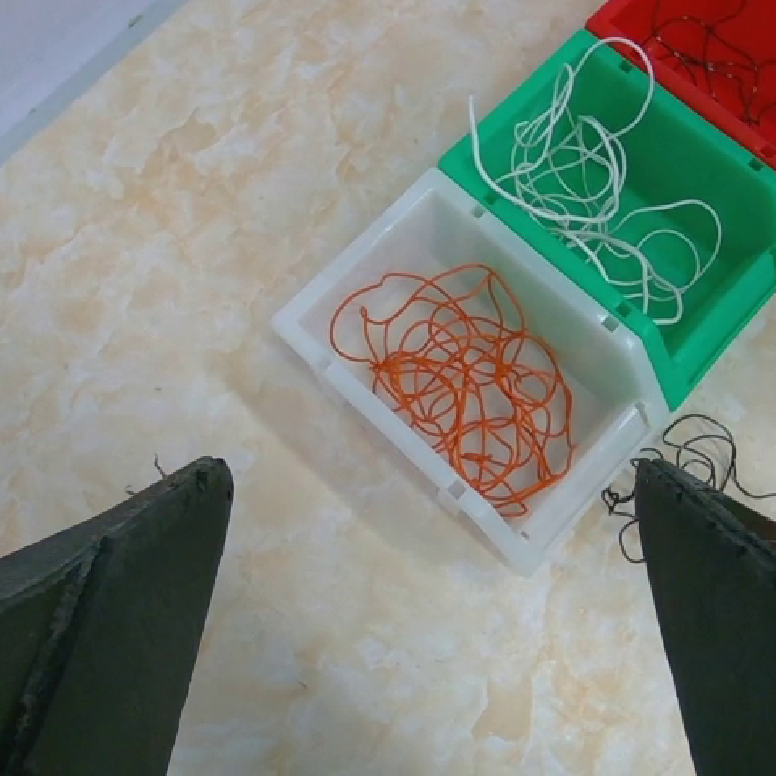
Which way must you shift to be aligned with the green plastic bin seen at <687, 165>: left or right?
right
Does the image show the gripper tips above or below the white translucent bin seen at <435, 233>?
below
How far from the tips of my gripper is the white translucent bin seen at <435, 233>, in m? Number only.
0.264
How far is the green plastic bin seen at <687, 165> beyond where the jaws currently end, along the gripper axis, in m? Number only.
0.271
